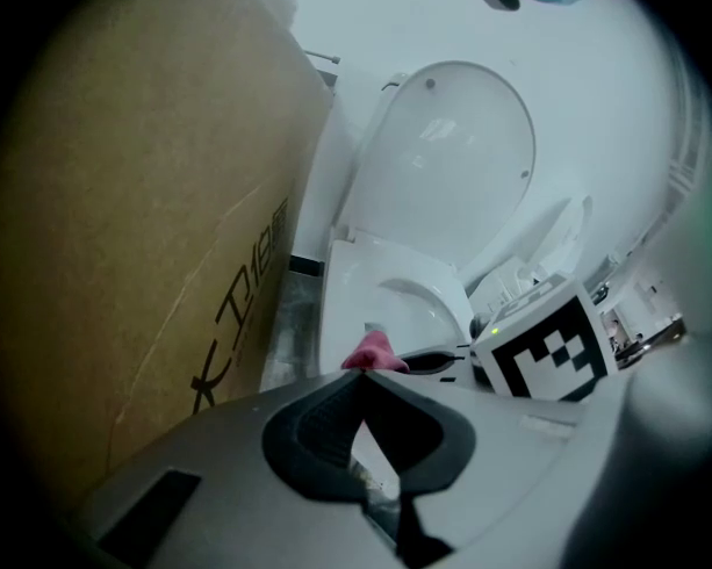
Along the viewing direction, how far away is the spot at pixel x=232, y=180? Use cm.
around 9.5 centimetres
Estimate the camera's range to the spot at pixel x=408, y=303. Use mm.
around 469 millimetres
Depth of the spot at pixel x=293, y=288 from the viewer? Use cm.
around 72.0 centimetres
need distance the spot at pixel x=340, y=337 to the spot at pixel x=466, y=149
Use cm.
around 37.9 centimetres
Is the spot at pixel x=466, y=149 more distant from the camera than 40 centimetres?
no
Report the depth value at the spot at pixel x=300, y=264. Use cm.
around 75.2 centimetres
